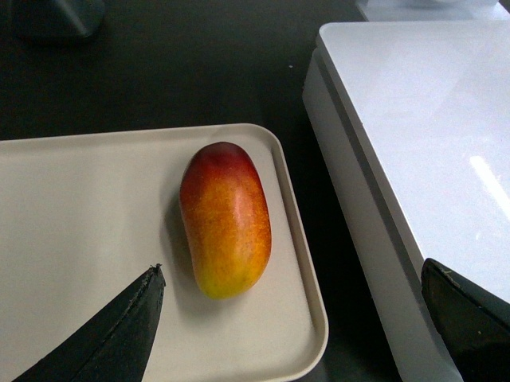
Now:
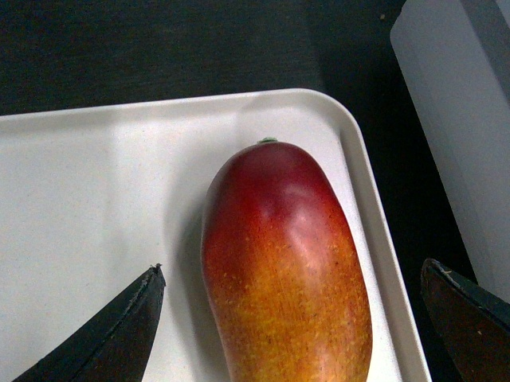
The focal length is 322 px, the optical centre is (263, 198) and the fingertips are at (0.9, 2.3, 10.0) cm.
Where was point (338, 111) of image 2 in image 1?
[269, 136]
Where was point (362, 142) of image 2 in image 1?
[282, 153]
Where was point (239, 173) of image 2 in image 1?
[201, 153]
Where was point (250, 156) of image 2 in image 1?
[209, 146]
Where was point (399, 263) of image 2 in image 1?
[301, 216]
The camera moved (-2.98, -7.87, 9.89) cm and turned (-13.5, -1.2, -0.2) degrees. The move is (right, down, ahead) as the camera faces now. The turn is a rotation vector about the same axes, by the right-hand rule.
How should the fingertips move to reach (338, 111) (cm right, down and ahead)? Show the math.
In image 1: (269, 136)
Lens distortion: small
Without the rotation = (269, 136) rotated by (13.5, 1.2, 0.2) degrees = (277, 52)
Shift in x = 277 - 338 = -61 px
Pixels from centre = 277 - 263 = 14 px
Depth = (focal length * move right - pixels from centre * move ahead) / shift = (322 * (-2.98) - 14 * 9.89) / (-61) = (-959.56 - 138.46) / (-61) = -1098.02 / (-61) = 18.0 cm
Right of the camera = (x - centre x) * depth / focal length = (338 - 263) * 18.0 / 322 = 4.2 cm
Down from the camera = (y - centre y) * depth / focal length = (111 - 198) * 18.0 / 322 = -4.9 cm
From the fingertips = (right, down, depth) - fingertips = (4.2, -4.9, 18.0) - (0.9, 2.3, 10.0) = (3.3, -7.2, 8.0) cm
If I closed now, would that point be between the fingertips? no
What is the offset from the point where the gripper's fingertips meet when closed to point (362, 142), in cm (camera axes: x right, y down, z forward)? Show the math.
In image 1: (282, 153)
Lens distortion: small
Without the rotation = (282, 153) rotated by (13.5, 1.2, 0.2) degrees = (291, 71)
Shift in x = 291 - 362 = -71 px
Pixels from centre = 291 - 263 = 28 px
Depth = (focal length * move right - pixels from centre * move ahead) / shift = (322 * (-2.98) - 28 * 9.89) / (-71) = (-959.56 - 276.92) / (-71) = -1236.48 / (-71) = 17.4 cm
Right of the camera = (x - centre x) * depth / focal length = (362 - 263) * 17.4 / 322 = 5.3 cm
Down from the camera = (y - centre y) * depth / focal length = (142 - 198) * 17.4 / 322 = -3.0 cm
From the fingertips = (right, down, depth) - fingertips = (5.3, -3.0, 17.4) - (0.9, 2.3, 10.0) = (4.4, -5.3, 7.4) cm
If I closed now, would that point be between the fingertips? no
